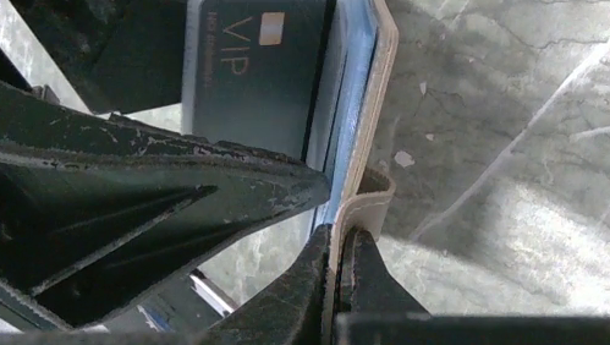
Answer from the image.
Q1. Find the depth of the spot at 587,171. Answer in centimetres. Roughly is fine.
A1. 15 centimetres

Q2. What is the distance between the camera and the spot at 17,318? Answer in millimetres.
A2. 140 millimetres

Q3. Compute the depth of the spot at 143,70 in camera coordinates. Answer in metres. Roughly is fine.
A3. 0.19 metres

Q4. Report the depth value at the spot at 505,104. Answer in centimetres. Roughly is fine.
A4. 16 centimetres

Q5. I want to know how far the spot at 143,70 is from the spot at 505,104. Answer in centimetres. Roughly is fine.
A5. 12 centimetres

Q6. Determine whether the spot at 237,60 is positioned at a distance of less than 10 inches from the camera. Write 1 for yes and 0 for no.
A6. 1

